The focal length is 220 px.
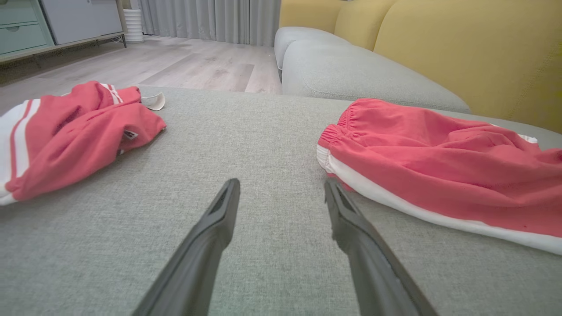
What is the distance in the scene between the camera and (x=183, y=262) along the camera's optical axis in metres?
0.063

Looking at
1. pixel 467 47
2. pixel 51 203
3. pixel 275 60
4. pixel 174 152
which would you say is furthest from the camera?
pixel 275 60

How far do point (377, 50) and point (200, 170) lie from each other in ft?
5.340

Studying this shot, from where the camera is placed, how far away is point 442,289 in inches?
5.61

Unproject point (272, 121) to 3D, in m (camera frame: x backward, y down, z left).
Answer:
(-0.292, -0.063, 0.012)

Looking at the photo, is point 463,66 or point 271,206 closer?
point 271,206

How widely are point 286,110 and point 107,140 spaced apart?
227mm

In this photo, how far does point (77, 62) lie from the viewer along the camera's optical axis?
1715 millimetres

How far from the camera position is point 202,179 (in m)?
0.194

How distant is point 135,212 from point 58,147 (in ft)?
0.266

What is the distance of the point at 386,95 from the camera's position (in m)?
0.613

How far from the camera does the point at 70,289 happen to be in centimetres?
12.2

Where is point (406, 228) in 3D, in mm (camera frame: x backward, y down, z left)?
(-174, 49, -102)

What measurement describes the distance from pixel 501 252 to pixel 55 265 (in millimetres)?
326

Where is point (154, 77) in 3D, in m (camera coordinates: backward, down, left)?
(-1.576, -0.681, 0.949)

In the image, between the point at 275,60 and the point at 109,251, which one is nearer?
the point at 109,251

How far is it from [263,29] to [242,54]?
2.977 ft

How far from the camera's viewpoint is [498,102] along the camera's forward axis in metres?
0.628

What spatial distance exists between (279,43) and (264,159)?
1.967 m

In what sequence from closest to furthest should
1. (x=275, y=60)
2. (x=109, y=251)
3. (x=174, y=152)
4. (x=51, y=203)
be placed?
1. (x=109, y=251)
2. (x=51, y=203)
3. (x=174, y=152)
4. (x=275, y=60)

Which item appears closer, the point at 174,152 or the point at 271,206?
the point at 271,206

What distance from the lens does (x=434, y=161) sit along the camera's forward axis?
0.184m

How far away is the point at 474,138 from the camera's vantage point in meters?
0.212
